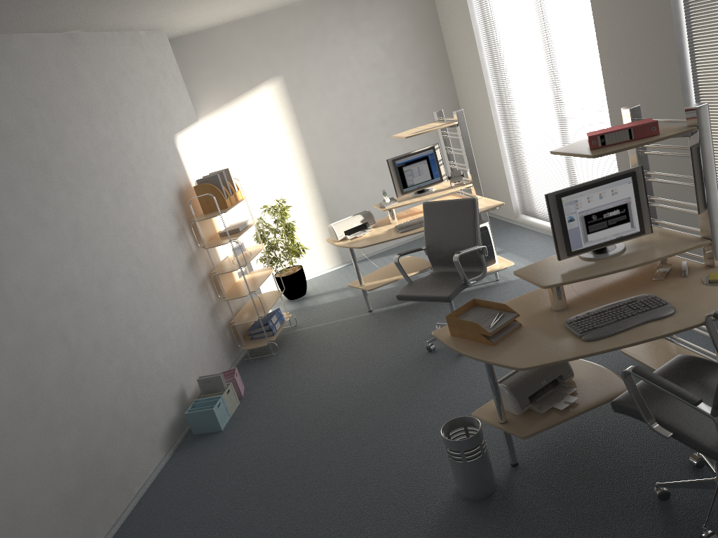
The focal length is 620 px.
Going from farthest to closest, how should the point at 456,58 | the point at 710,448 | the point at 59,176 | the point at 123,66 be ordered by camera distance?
the point at 456,58, the point at 123,66, the point at 59,176, the point at 710,448

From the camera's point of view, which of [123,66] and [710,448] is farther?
[123,66]

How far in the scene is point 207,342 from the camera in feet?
17.5

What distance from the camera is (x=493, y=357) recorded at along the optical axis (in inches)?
118

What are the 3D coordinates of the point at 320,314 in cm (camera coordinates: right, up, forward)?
(-39, -46, 630)

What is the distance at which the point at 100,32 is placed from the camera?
15.7ft

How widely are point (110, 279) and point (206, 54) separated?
3.32 metres

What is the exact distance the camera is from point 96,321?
409 centimetres

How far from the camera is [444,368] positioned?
454 cm

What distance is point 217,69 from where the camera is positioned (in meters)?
6.71

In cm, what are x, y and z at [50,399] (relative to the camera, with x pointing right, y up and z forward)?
(-178, -76, 359)

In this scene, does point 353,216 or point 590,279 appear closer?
point 590,279

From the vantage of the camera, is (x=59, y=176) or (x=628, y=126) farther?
(x=59, y=176)

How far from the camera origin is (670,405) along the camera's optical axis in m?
2.58

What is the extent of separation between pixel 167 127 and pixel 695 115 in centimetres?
415

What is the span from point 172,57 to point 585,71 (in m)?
3.68

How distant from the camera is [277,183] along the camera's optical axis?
7156mm

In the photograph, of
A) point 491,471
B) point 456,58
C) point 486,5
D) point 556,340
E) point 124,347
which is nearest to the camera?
point 556,340

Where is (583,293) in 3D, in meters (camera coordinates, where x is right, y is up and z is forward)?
(1.21, -0.13, 3.35)

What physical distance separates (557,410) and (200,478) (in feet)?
7.74

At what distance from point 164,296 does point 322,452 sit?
6.03ft

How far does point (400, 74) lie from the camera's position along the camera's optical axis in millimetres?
7237

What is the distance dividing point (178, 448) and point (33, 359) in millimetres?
1415
